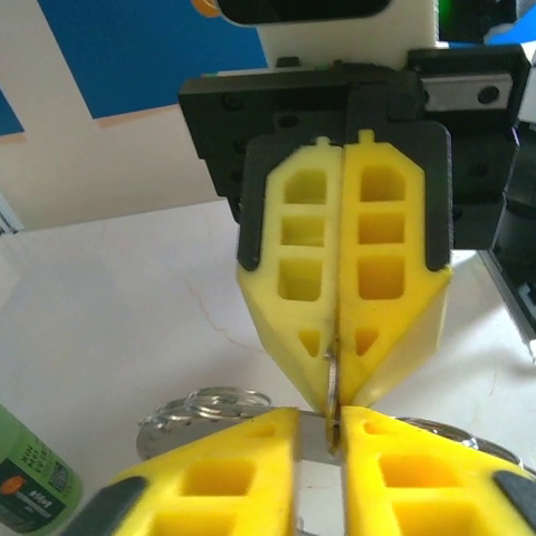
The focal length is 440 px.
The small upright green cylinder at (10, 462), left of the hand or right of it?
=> Left
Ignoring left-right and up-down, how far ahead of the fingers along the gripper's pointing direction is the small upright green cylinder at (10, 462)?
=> Approximately 125 millimetres
